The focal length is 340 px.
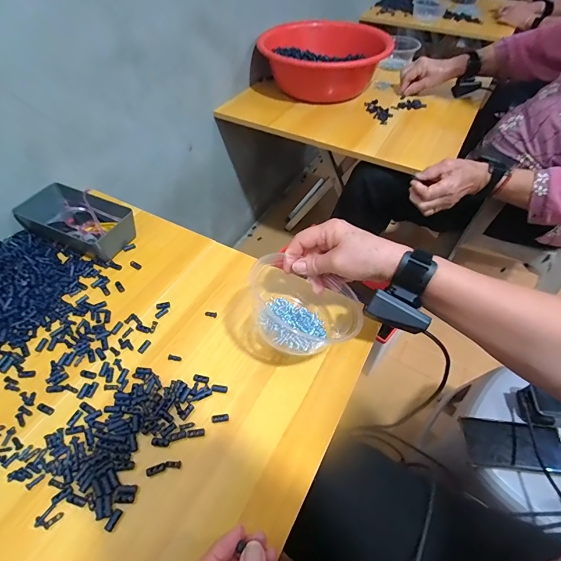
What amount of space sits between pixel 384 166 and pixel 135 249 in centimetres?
53.6

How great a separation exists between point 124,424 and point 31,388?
0.132 meters

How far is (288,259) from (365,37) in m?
0.842

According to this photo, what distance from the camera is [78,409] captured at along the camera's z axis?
0.390m

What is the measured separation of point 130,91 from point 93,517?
67.4 centimetres

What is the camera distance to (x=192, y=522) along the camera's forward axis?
0.325m

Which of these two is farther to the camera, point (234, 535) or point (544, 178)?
point (544, 178)

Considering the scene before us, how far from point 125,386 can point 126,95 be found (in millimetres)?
537

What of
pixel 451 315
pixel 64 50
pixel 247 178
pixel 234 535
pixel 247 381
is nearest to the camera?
pixel 234 535

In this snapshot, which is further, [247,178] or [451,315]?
[247,178]

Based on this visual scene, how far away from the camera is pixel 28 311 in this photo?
1.519 ft

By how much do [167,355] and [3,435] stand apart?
18.8 cm

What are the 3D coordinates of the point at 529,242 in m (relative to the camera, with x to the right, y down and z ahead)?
(0.589, -0.090, 0.796)

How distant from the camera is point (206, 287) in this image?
1.649ft

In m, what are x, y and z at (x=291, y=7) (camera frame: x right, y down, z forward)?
(0.033, -0.826, 1.018)

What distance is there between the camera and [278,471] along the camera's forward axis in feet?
1.169

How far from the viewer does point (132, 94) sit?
2.107 ft

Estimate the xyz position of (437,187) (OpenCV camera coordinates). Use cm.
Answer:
(29.0, -17.1, 61.9)

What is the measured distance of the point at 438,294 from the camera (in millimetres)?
366

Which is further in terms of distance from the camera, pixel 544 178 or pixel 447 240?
pixel 447 240

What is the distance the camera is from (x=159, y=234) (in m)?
0.573

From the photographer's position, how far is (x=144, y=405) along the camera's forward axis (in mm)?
393

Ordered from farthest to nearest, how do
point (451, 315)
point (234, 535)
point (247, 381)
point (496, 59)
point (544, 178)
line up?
point (496, 59)
point (544, 178)
point (247, 381)
point (451, 315)
point (234, 535)
